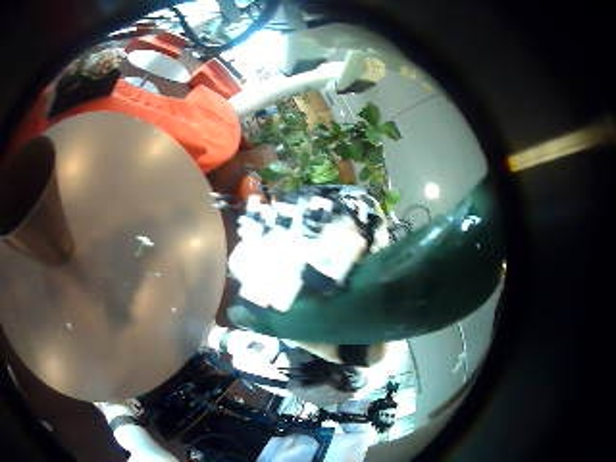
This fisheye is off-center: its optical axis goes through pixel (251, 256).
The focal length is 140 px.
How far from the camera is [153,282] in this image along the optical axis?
35.9cm

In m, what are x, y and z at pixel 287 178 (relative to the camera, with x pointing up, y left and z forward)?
(0.634, -0.304, 1.051)

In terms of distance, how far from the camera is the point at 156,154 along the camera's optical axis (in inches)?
15.16

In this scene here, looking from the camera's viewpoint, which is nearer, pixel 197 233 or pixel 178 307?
pixel 178 307

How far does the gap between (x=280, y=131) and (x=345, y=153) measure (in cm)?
105.8

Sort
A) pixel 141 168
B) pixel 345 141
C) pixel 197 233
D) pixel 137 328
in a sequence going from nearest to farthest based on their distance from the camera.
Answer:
pixel 137 328 → pixel 141 168 → pixel 197 233 → pixel 345 141

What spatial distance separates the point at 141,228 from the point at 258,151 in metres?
4.10

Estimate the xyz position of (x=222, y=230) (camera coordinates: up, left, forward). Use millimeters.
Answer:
(123, 129, 655)

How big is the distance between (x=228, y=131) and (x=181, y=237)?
1.91 meters

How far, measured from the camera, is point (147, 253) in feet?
1.17

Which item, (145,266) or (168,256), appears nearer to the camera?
(145,266)

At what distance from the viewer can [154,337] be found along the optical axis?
0.33 metres

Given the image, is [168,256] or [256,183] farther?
[256,183]

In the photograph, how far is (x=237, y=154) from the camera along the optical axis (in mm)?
2419

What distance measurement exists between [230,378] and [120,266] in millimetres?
533

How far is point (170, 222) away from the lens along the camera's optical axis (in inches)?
17.00

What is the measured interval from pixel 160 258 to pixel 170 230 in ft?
0.34

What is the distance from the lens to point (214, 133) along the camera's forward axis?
1.27m

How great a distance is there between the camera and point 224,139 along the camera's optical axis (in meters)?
1.43

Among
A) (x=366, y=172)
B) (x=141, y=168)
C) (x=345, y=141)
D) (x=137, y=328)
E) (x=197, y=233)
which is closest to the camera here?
(x=137, y=328)

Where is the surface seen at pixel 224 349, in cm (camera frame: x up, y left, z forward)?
(-33.1, 9.2, 45.3)

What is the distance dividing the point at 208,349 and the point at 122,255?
0.48m

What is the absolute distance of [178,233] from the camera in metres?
0.45
